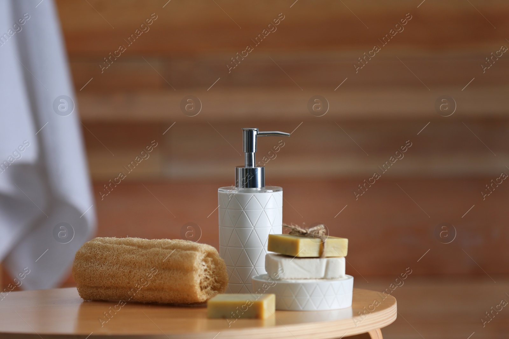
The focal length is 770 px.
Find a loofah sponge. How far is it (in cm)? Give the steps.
Pixel: (149, 270)
Endpoints: (72, 267), (226, 274)
Size in pixels = √((226 - 72)² + (274 - 267)²) = 154 px
Actual size ≈ 16.4 cm
Distance = focal length · actual size / size in pixels = 770 · 16.4 / 154 = 82.0 cm
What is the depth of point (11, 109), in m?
0.99
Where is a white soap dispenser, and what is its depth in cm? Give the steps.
Pixel: (248, 216)
Endpoints: (240, 293), (257, 129)
Size in pixels = √((257 - 240)² + (293 - 129)²) = 165 px
Actual size ≈ 18.4 cm
Distance = focal length · actual size / size in pixels = 770 · 18.4 / 165 = 85.9 cm
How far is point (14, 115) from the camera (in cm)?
99.7
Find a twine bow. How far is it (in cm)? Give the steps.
Pixel: (310, 233)
Endpoints: (283, 223), (324, 239)
Size in pixels = √((324 - 283)² + (239 - 223)²) = 44 px
Actual size ≈ 4.7 cm
Distance = focal length · actual size / size in pixels = 770 · 4.7 / 44 = 82.2 cm
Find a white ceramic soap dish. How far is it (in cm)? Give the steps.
Pixel: (307, 293)
Endpoints: (253, 289), (351, 295)
Size in pixels = √((351 - 253)² + (295 - 289)²) = 98 px
Actual size ≈ 9.9 cm
Distance = focal length · actual size / size in pixels = 770 · 9.9 / 98 = 77.8 cm
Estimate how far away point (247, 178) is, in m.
0.88
